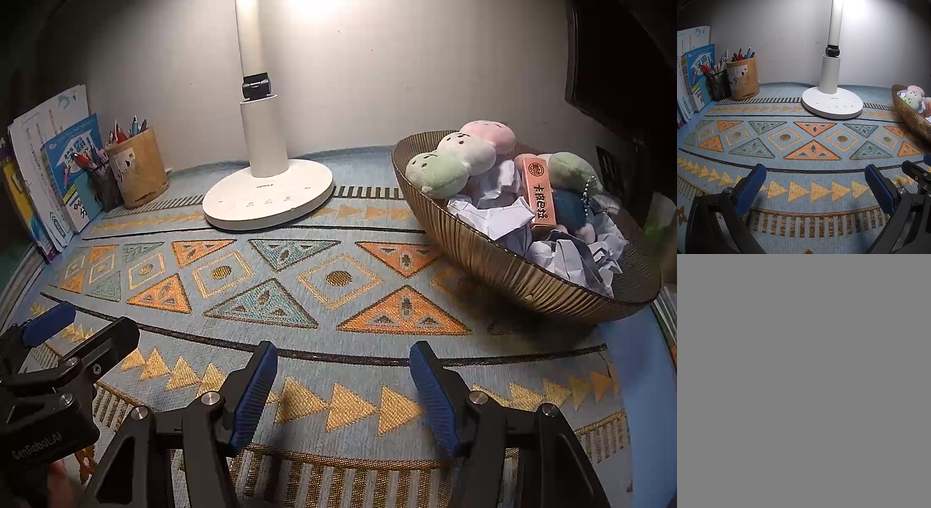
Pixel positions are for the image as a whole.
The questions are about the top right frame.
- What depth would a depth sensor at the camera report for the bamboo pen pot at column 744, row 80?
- 28.9 centimeters
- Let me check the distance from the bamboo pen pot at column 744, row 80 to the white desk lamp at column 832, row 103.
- 24.7 centimeters
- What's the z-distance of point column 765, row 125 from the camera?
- 23.5 centimeters
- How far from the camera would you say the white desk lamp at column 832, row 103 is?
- 27.0 centimeters
